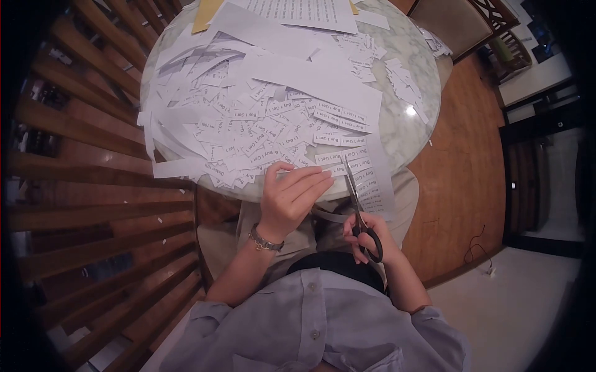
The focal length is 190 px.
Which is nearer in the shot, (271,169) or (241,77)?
(271,169)

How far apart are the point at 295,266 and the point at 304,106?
275 mm

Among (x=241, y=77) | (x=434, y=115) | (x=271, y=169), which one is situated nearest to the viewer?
(x=271, y=169)

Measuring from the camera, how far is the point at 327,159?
27.1cm

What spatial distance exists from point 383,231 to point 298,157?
0.16m

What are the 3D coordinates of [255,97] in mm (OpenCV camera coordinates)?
(-66, -130, 262)

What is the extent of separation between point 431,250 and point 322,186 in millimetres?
1235

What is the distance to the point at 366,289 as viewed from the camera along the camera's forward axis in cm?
27.5

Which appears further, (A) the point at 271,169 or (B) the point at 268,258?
(B) the point at 268,258

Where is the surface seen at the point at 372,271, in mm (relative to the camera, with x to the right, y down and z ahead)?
(147, 178, 337)

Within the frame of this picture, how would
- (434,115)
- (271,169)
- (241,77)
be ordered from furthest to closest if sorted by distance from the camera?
(434,115), (241,77), (271,169)

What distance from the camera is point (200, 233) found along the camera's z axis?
1.599 ft

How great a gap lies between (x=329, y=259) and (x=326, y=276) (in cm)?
7.4

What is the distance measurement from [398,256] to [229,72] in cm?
39.3

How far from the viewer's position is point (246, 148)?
10.30 inches

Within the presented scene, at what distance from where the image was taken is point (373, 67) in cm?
28.2

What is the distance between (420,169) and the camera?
1020 millimetres

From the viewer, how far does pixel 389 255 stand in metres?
0.24

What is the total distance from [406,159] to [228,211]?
0.87 m

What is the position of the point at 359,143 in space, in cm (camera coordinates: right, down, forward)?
(8.8, -5.9, 26.7)

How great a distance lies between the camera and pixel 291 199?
0.21 meters

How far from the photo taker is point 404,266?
24.4 centimetres
